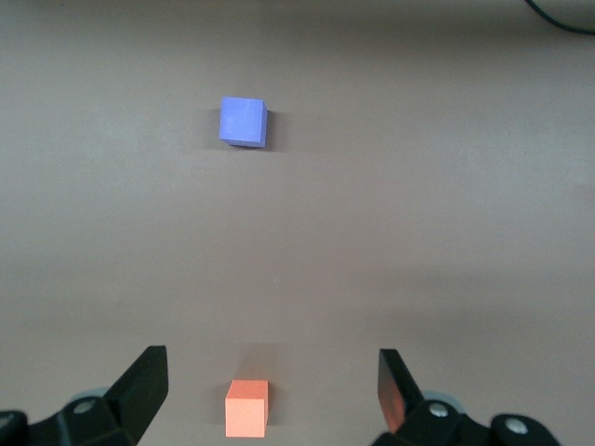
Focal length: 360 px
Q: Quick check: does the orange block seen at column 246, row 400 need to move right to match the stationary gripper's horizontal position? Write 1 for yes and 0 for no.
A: 1
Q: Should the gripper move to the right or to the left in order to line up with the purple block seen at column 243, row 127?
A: left
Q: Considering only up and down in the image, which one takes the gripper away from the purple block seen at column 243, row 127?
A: down
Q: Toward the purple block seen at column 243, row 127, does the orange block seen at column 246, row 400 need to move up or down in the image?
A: up
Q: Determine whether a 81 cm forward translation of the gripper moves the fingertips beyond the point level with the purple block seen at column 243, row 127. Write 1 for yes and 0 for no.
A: 1
